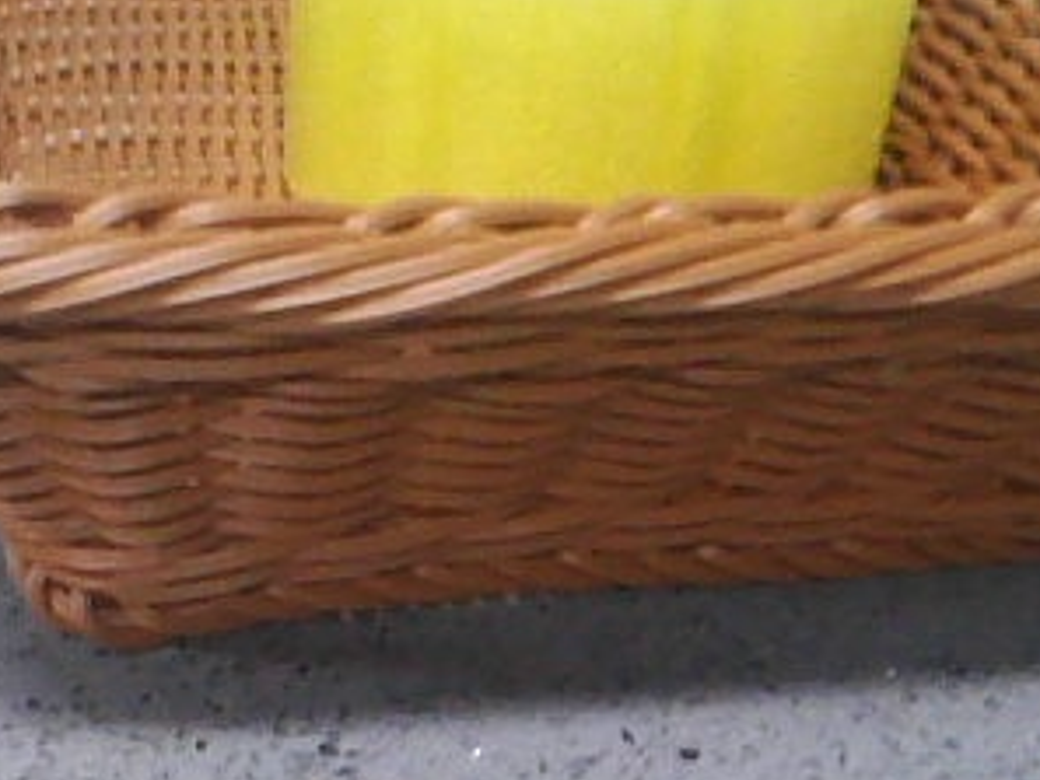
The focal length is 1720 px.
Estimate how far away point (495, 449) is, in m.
0.208
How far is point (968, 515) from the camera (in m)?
0.241
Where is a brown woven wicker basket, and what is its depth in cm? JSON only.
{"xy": [222, 400], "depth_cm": 19.2}
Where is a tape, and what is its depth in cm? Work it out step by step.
Pixel: (516, 26)
Edge pixels: (292, 26), (908, 26)
Span in the image = 908 − 292 = 616 px
Real span ≈ 10.6 cm
Depth = focal length × real span ÷ span in the image = 1720 × 10.6 ÷ 616 = 29.6 cm
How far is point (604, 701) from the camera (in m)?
0.228
